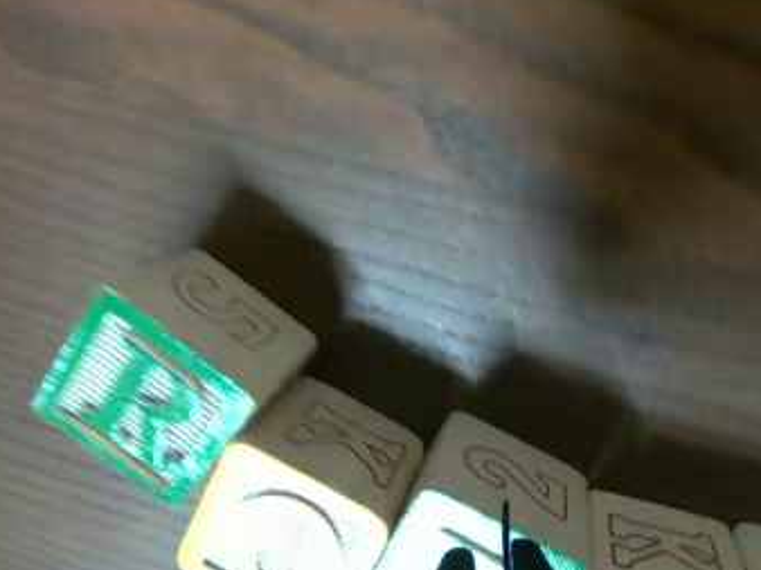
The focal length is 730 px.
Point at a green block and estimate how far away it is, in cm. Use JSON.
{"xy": [133, 395], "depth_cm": 11.5}
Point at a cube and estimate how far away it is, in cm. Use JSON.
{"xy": [300, 508], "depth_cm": 11.9}
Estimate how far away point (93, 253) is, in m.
0.143
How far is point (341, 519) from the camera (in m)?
0.118
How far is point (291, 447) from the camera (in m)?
0.122
